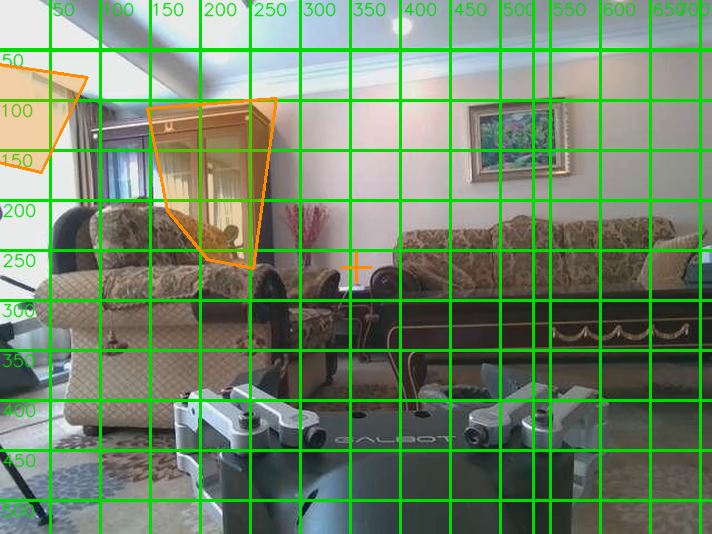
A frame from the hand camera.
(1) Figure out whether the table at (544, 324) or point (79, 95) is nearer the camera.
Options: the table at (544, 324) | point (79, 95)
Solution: the table at (544, 324)
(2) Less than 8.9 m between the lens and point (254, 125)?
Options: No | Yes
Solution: Yes
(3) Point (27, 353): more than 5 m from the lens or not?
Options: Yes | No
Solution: No
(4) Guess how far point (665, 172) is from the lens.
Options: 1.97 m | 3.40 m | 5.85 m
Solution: 3.40 m
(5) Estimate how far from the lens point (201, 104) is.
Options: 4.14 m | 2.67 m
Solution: 4.14 m
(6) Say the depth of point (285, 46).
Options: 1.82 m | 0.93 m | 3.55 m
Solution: 3.55 m
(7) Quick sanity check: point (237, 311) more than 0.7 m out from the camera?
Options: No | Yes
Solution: Yes
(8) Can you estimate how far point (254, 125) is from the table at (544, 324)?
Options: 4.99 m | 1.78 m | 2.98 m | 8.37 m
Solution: 2.98 m
